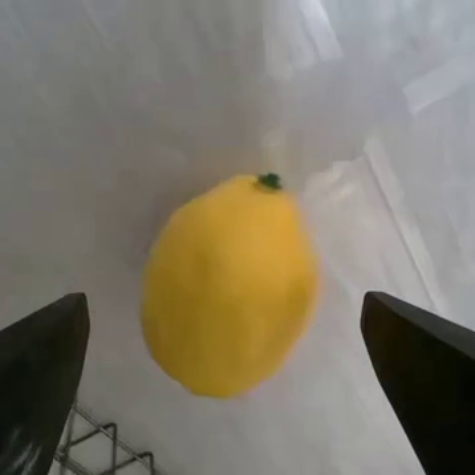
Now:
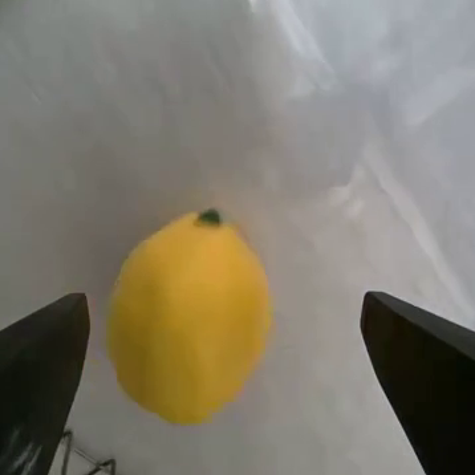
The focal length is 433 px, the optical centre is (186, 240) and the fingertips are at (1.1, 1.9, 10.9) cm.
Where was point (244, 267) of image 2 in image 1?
[303, 238]
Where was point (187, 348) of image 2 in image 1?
[241, 324]
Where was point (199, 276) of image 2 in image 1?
[258, 244]
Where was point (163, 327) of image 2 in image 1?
[214, 299]
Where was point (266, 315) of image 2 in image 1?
[316, 293]
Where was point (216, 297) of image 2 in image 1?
[276, 270]
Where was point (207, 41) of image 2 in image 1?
out of view
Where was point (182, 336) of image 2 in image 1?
[234, 310]
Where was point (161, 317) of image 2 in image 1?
[212, 288]
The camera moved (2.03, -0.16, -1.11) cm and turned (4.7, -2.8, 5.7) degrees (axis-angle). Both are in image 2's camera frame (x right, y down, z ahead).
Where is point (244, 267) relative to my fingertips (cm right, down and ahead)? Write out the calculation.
Same point in image 1: (303, 238)
Lens distortion: small
Corrected for the turn = (303, 238) rotated by (-4.7, 2.8, -5.7) degrees = (327, 261)
Shift in x = 327 - 244 = 83 px
Pixels from centre = 327 - 186 = 141 px
Depth = (focal length · move right - pixels from centre · move ahead) / shift = (433 · 2.03 - 141 · (-1.11)) / 83 = (878.99 - (-156.51)) / 83 = 1035.5 / 83 = 12.5 cm
Right of the camera = (x - centre x) · depth / focal length = (244 - 186) · 12.5 / 433 = 1.7 cm
Down from the camera = (y - centre y) · depth / focal length = (267 - 240) · 12.5 / 433 = 0.8 cm
Offset = (right, down, depth) - fingertips = (1.7, 0.8, 12.5) - (1.1, 1.9, 10.9) = (0.6, -1.1, 1.6) cm
Between the fingers? no
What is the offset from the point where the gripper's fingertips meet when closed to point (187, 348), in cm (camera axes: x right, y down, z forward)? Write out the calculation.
Same point in image 1: (241, 324)
Lens distortion: small
Corrected for the turn = (241, 324) rotated by (-4.7, 2.8, -5.7) degrees = (274, 355)
Shift in x = 274 - 187 = 87 px
Pixels from centre = 274 - 186 = 88 px
Depth = (focal length · move right - pixels from centre · move ahead) / shift = (433 · 2.03 - 88 · (-1.11)) / 87 = (878.99 - (-97.68)) / 87 = 976.67 / 87 = 11.2 cm
Right of the camera = (x - centre x) · depth / focal length = (187 - 186) · 11.2 / 433 = 0.0 cm
Down from the camera = (y - centre y) · depth / focal length = (348 - 240) · 11.2 / 433 = 2.8 cm
Offset = (right, down, depth) - fingertips = (0.0, 2.8, 11.2) - (1.1, 1.9, 10.9) = (-1.1, 0.9, 0.3) cm
Between the fingers? yes
